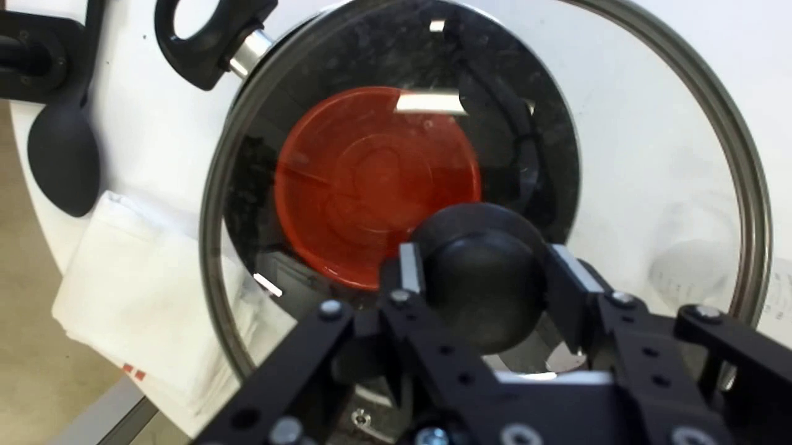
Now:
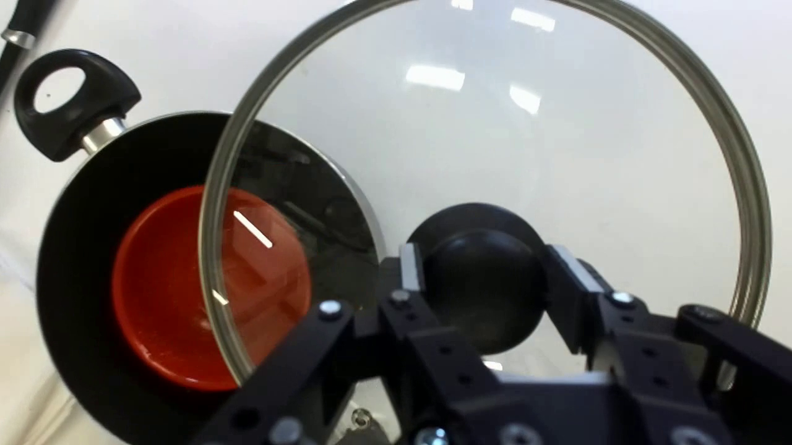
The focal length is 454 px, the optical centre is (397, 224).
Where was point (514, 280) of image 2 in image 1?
moved
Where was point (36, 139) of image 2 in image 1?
[184, 71]
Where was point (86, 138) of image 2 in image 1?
[233, 61]
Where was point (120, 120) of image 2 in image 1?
[261, 31]
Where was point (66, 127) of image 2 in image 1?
[212, 52]
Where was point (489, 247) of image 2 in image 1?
moved
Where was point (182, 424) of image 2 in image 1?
hidden
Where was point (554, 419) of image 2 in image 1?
on the gripper
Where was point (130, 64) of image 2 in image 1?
out of view
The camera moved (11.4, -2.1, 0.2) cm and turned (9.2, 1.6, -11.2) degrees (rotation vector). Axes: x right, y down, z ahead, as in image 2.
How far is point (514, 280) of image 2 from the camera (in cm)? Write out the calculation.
In image 1: it moved, so can't triangulate
Estimated depth ≈ 15.5 cm
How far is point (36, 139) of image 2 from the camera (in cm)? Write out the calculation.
In image 1: (184, 71)
Lens distortion: small
Corrected for the turn = (184, 71) rotated by (-9.2, -1.6, 11.2) degrees = (205, 109)
Parallax in x = 205 - 36 = 169 px
Pixels from centre = 205 - 397 = -192 px
Depth = (focal length · move right - pixels from centre · move ahead) / parallax = (454 · 11.4 - (-192) · 0.2) / 169 = (5175.6 - (-38.4)) / 169 = 5214 / 169 = 30.9 cm
